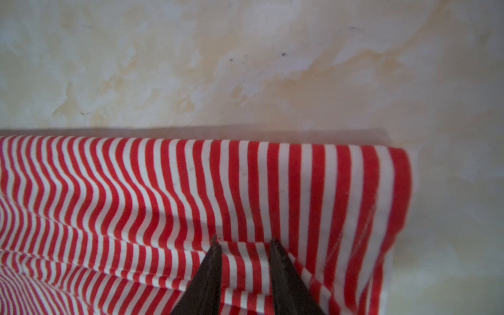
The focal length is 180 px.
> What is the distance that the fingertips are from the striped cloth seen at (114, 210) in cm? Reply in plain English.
The fingertips are 8.7 centimetres from the striped cloth.
